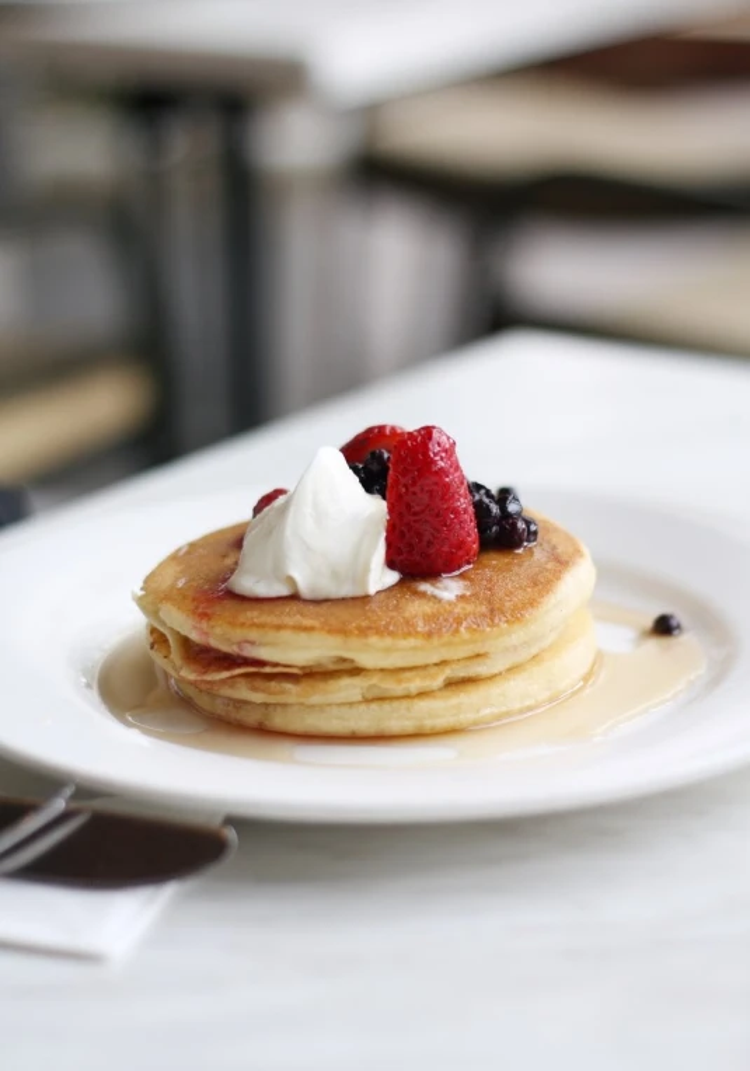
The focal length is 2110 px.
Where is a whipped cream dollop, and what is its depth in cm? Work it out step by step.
Pixel: (317, 539)
Edge pixels: (236, 593), (380, 498)
Span in pixels = sqrt((380 - 236)^2 + (593 - 498)^2) = 173 px
True span ≈ 4.2 cm
Distance = focal length * true span / span in pixels = 2110 * 4.2 / 173 = 51.2 cm
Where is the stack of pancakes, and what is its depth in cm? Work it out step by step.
Pixel: (376, 644)
Edge pixels: (153, 648), (590, 635)
Span in pixels = sqrt((590 - 153)^2 + (648 - 635)^2) = 437 px
True span ≈ 10.4 cm
Distance = focal length * true span / span in pixels = 2110 * 10.4 / 437 = 50.2 cm
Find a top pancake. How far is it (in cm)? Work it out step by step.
Pixel: (372, 618)
Edge pixels: (145, 614), (586, 597)
Span in pixels = sqrt((586 - 145)^2 + (614 - 597)^2) = 441 px
True span ≈ 10.5 cm
Distance = focal length * true span / span in pixels = 2110 * 10.5 / 441 = 50.2 cm
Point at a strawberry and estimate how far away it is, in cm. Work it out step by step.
Pixel: (429, 506)
Edge pixels: (422, 428), (433, 575)
Span in pixels = sqrt((433 - 422)^2 + (575 - 428)^2) = 147 px
True span ≈ 3.6 cm
Distance = focal length * true span / span in pixels = 2110 * 3.6 / 147 = 51.7 cm
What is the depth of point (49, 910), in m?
0.424
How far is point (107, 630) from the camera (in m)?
0.555
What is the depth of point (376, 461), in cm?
54.0
